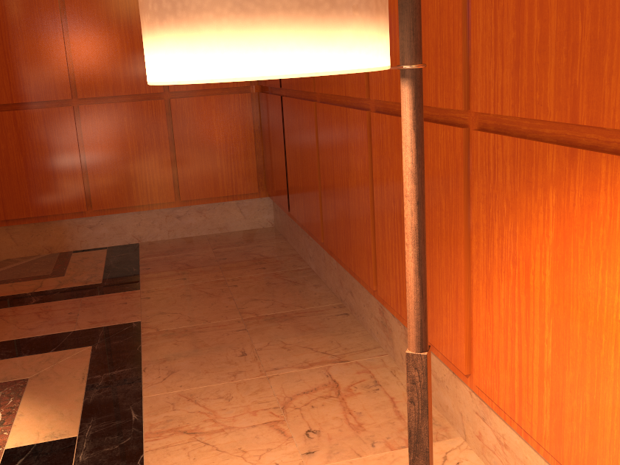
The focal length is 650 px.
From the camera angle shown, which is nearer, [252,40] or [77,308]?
[252,40]

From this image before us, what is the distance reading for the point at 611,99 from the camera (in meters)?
1.24

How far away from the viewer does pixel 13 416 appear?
250cm

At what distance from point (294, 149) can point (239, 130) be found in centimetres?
106

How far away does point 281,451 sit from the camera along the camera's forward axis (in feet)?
7.19

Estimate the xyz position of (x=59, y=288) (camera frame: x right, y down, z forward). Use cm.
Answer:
(-152, 34, 395)

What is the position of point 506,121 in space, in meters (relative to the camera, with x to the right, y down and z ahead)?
(0.49, -0.28, 1.64)

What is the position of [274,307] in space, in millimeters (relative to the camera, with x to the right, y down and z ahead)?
(-186, 393, 3442)

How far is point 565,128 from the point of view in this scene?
4.65 feet

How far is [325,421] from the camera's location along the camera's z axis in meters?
2.35

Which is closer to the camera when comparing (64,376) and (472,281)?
(472,281)

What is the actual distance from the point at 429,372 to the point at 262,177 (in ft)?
13.4

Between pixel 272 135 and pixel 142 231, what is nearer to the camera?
pixel 272 135

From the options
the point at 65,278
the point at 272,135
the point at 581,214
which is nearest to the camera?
the point at 581,214

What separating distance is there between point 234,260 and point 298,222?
1.76 feet

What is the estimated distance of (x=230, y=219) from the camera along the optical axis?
5.00 metres

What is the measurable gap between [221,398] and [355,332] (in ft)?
2.57

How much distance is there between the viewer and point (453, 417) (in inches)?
89.4

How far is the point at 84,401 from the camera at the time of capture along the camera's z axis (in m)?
2.59

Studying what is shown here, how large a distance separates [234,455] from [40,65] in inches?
129

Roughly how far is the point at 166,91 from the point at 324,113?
6.19 feet

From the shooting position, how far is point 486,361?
1866mm

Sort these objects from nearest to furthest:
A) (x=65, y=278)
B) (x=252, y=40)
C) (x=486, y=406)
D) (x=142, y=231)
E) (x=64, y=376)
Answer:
(x=252, y=40) → (x=486, y=406) → (x=64, y=376) → (x=65, y=278) → (x=142, y=231)
